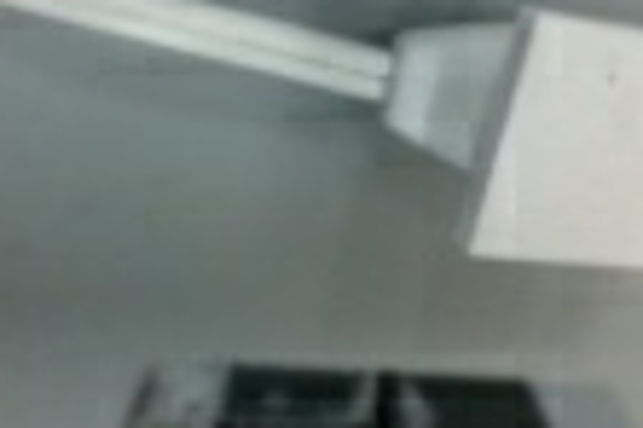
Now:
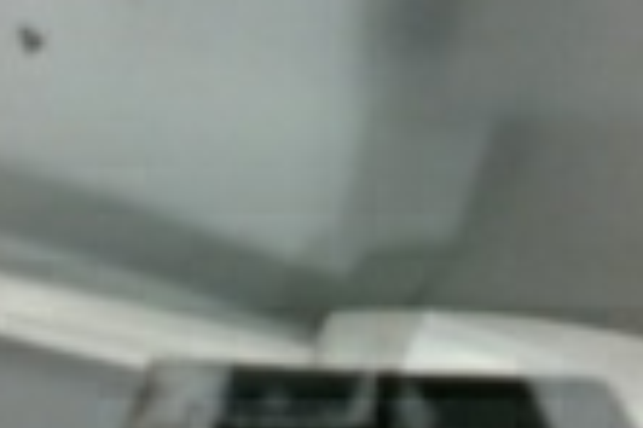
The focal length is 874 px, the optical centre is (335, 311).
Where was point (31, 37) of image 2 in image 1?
out of view
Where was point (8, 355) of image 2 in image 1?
[147, 100]
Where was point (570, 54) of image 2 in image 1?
out of view
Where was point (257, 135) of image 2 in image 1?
out of view
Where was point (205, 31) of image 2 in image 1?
out of view
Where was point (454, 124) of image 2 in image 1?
out of view
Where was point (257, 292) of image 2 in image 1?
[342, 26]
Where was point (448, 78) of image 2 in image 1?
out of view
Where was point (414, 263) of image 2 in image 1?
out of view
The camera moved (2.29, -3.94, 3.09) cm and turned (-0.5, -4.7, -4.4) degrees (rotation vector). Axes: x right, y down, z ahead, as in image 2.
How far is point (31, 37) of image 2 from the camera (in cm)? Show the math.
Match in image 1: out of view, so can't triangulate
Depth by eye ≈ 8.4 cm
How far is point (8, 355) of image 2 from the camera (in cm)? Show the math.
Match in image 1: (147, 100)
Lens distortion: small
Corrected for the turn = (147, 100) rotated by (0.5, 4.7, 4.4) degrees = (237, 84)
Parallax in y = 84 - 355 = -271 px
Pixels from centre = 84 - 311 = -227 px
Depth = (focal length × move down - pixels from centre × move ahead) / parallax = (874 × (-3.94) - (-227) × 3.09) / (-271) = (-3443.56 - (-701.43)) / (-271) = -2742.13 / (-271) = 10.1 cm
